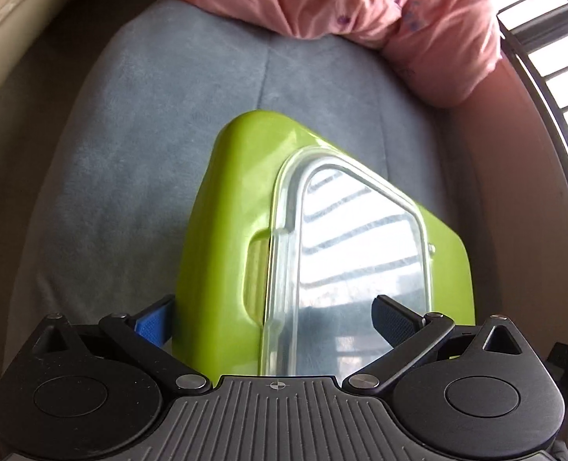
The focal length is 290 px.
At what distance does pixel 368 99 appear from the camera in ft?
1.85

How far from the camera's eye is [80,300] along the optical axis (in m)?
0.20

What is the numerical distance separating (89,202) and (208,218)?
0.16 metres

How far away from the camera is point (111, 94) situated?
0.828ft

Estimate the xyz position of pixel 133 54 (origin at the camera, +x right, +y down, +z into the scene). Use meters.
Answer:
(-0.183, -0.216, 0.278)

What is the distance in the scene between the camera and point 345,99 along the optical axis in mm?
515

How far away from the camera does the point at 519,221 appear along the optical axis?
549 mm

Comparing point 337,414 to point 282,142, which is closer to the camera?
point 337,414

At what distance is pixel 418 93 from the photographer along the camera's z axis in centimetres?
71.0

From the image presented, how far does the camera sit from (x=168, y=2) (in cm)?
33.6

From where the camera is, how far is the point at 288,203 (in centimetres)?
15.9

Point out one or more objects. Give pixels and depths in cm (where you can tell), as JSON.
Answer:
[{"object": "grey-blue cushion", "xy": [138, 143], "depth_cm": 26.3}, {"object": "clear window", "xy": [355, 254]}, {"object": "barred window", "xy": [551, 64]}]

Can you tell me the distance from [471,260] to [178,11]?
79.4 cm

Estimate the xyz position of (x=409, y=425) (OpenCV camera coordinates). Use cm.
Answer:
(2.6, 4.0, 4.6)

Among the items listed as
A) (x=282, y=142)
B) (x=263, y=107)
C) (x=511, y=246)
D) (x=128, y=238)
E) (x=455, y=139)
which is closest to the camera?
(x=282, y=142)

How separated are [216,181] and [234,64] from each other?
12.20 inches

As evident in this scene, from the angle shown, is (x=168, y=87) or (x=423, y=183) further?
(x=423, y=183)

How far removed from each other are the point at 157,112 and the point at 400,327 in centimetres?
30.4
